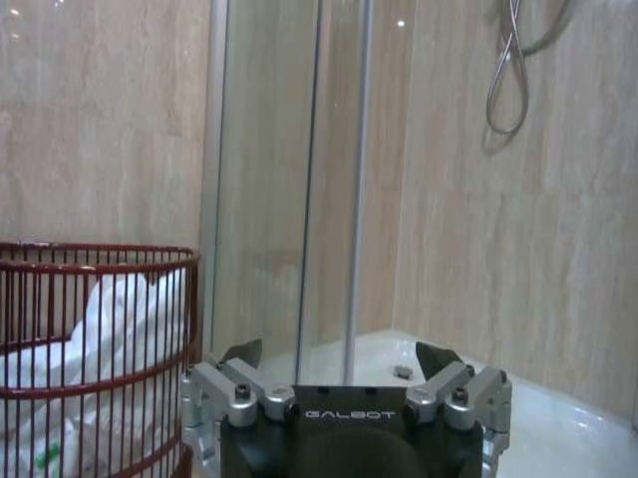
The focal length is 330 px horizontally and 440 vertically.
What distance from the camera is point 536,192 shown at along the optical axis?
0.989 metres

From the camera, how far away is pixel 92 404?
1.565 feet

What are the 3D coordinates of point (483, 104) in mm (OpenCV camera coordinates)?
(519, -356, 1097)

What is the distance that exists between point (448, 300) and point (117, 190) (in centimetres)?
100.2

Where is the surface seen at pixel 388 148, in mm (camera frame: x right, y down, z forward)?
(223, -271, 1223)

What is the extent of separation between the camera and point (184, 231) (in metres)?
0.757

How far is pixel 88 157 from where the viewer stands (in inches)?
24.68

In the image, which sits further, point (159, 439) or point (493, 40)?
point (493, 40)

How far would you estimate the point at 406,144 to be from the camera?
1.278 m

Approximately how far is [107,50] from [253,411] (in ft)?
2.397

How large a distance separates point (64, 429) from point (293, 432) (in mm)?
520

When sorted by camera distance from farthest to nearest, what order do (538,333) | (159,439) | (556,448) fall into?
1. (538,333)
2. (556,448)
3. (159,439)

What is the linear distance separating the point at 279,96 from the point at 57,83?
1.321ft

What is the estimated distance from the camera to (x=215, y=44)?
2.448ft

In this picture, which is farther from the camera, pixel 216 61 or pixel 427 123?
pixel 427 123

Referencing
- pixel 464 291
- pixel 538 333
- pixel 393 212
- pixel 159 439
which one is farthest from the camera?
pixel 393 212

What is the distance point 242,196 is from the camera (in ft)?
2.314

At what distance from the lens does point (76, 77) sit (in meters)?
0.605

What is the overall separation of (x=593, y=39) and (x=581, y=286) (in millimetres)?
517

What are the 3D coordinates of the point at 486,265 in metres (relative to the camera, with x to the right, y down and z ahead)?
(0.515, 0.047, 1.069)

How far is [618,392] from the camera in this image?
2.788 ft

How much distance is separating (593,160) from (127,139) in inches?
45.87

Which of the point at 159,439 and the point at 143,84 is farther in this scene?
the point at 143,84
